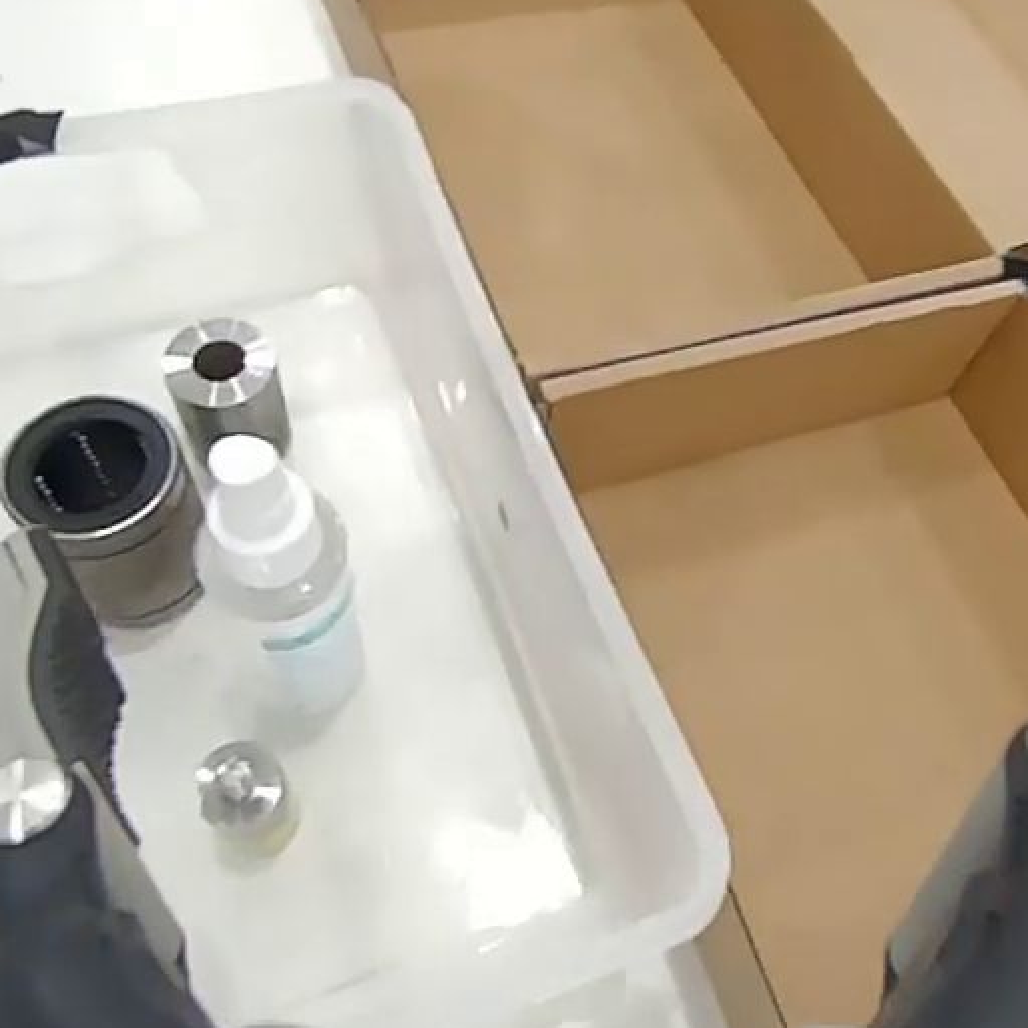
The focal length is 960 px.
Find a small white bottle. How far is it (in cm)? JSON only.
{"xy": [274, 549], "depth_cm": 23.1}
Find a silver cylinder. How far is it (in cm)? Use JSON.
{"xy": [219, 372], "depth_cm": 34.2}
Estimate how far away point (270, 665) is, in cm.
28.3
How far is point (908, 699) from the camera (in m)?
0.352
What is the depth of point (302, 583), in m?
0.245
